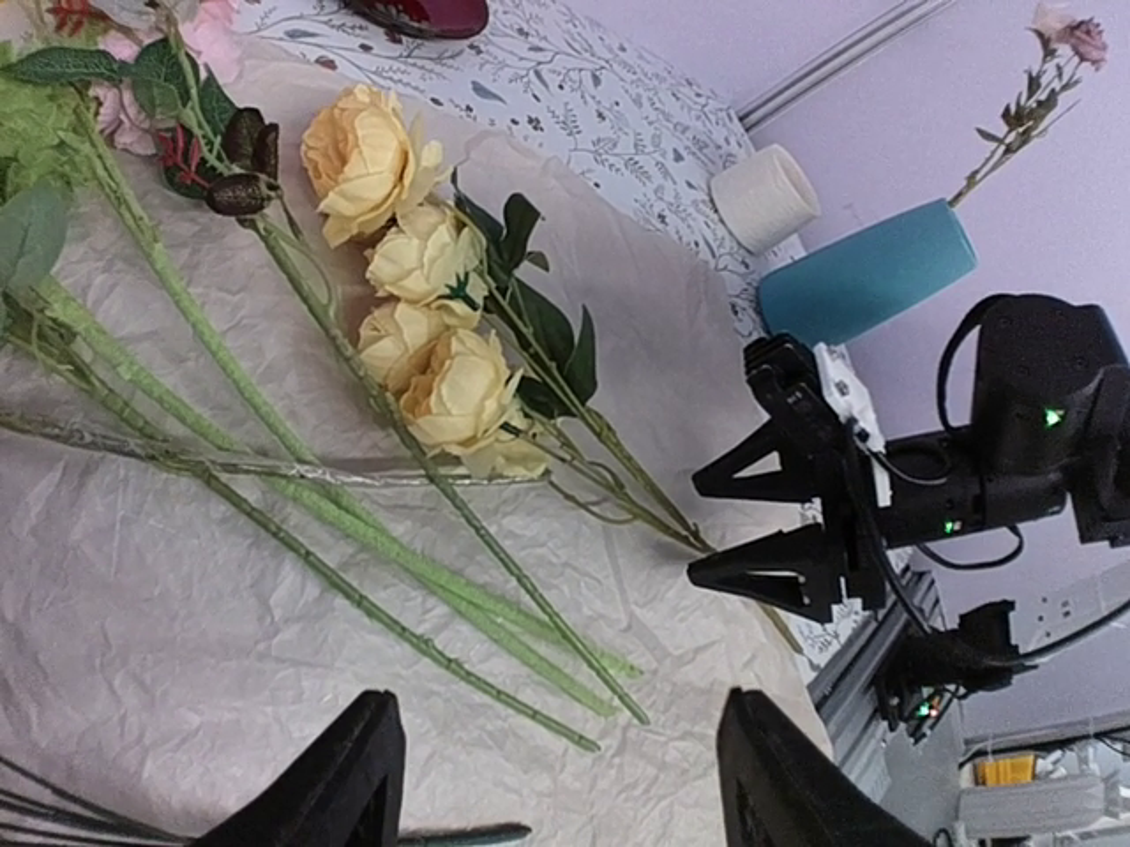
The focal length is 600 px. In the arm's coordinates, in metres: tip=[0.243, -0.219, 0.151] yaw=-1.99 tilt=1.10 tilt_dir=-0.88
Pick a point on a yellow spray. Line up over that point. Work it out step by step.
Yellow spray: at (424, 300)
Going straight down, the gripper lands at: (303, 694)
Error right in the image: about 0.011 m
Error up in the image: about 0.152 m
Image right, in the arm's axes = (cos(yaw), sin(yaw)) = (cos(-1.99), sin(-1.99)) = (-0.407, -0.913)
Image up, in the arm's axes = (-sin(yaw), cos(yaw)) = (0.913, -0.407)
Move = error right * image right + error up * image up = 0.011 * (-0.407, -0.913) + 0.152 * (0.913, -0.407) = (0.134, -0.072) m
New position = tip + move = (0.243, -0.219) + (0.134, -0.072) = (0.377, -0.291) m
Length of the move = sqrt(0.134^2 + (-0.072)^2) = 0.152 m
Already lined up (within 0.02 m)? 0.152 >= 0.02, so no
